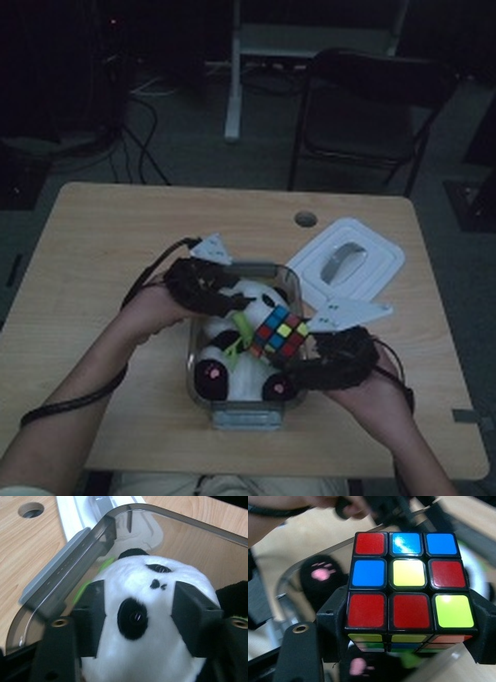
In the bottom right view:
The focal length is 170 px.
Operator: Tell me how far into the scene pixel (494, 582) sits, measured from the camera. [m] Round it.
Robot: 0.19
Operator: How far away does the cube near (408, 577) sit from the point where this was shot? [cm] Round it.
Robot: 8
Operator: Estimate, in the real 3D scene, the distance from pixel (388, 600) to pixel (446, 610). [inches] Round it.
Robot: 1
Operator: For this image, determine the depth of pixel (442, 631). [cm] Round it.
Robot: 7
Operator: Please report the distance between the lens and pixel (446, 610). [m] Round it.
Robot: 0.07
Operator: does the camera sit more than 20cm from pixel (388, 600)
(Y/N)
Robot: N
